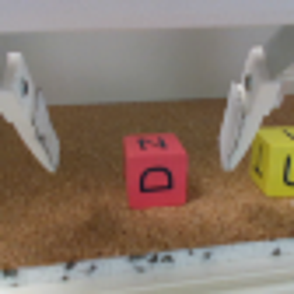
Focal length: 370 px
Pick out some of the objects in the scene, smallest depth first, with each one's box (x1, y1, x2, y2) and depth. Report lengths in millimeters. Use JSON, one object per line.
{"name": "red cube", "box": [122, 133, 189, 210], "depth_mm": 209}
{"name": "yellow cube", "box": [248, 126, 294, 196], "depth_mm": 219}

